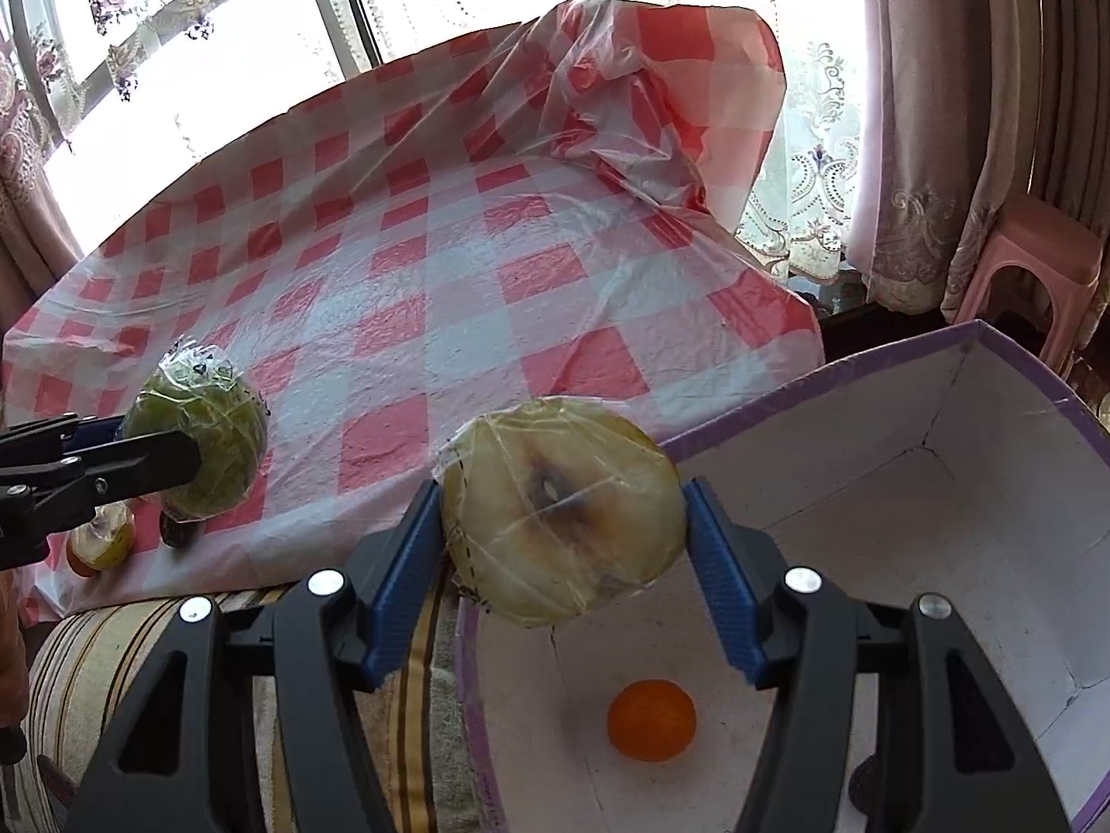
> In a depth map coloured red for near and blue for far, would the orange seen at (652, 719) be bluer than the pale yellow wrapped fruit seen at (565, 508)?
Yes.
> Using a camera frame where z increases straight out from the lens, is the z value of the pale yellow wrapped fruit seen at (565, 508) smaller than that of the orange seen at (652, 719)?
Yes.
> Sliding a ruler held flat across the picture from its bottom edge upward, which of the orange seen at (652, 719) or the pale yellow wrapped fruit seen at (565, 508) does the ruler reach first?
The orange.
